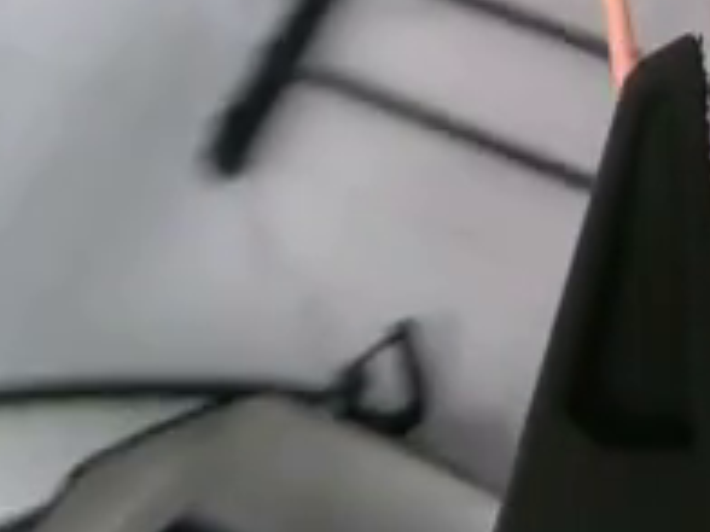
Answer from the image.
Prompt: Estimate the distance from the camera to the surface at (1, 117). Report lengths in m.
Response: 1.35

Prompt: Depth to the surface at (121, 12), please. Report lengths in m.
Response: 1.36

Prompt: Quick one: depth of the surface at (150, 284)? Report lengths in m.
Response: 1.26

